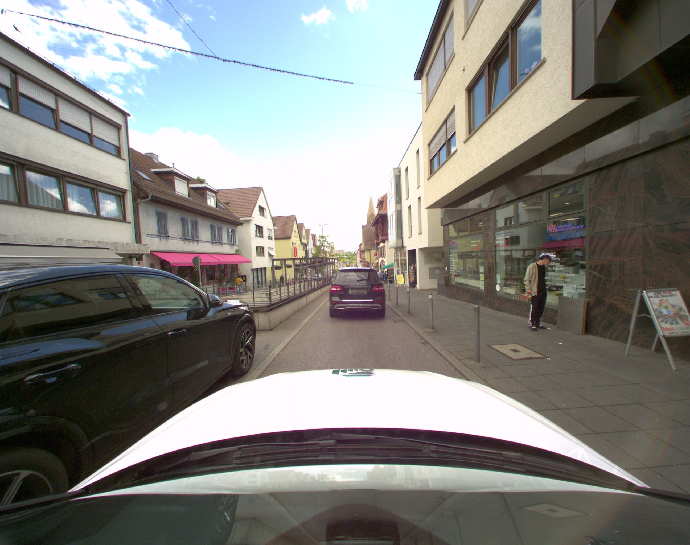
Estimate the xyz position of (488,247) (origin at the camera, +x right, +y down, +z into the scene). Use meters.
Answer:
(4.69, -0.80, 8.71)

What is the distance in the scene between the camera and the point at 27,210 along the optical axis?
995 cm

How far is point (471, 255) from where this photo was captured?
39.9 feet

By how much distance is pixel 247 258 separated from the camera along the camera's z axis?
101ft

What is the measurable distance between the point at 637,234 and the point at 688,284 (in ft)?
3.19

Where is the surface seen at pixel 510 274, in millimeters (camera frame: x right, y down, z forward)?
(5687, 129, 9164)

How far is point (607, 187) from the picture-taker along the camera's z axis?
4.62 meters

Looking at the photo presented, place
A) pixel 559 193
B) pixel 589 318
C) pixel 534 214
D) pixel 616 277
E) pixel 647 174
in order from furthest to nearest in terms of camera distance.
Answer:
pixel 534 214 > pixel 559 193 > pixel 589 318 > pixel 616 277 > pixel 647 174

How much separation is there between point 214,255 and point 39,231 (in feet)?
40.2

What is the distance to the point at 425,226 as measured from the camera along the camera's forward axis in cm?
1603

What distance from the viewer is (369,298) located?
8084 mm

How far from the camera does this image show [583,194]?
16.7ft

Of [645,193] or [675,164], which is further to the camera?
[645,193]

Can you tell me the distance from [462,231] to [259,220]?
27.5m

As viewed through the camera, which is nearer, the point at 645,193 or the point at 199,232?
the point at 645,193

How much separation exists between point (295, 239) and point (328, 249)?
62.5 feet

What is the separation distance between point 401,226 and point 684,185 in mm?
19363

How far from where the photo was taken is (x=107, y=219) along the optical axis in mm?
13325

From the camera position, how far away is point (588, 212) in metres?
5.00

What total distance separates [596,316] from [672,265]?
1601mm

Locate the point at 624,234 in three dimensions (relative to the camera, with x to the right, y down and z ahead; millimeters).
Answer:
(4645, -604, 4359)

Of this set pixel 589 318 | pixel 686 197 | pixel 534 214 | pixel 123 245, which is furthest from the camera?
pixel 123 245

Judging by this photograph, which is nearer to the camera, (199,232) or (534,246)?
(534,246)
